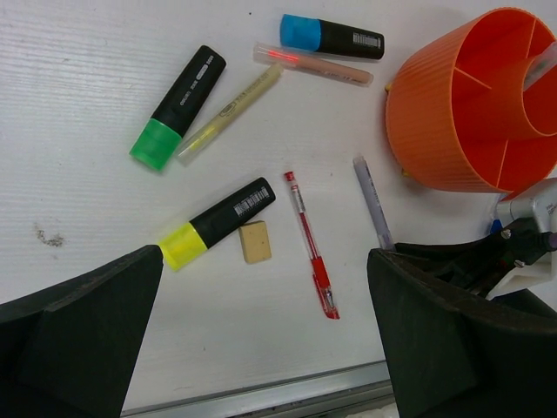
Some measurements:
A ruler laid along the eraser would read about 0.035 metres.
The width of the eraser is 0.025 metres.
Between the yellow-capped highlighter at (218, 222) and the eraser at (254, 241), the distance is 0.036 metres.
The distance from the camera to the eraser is 0.287 metres.
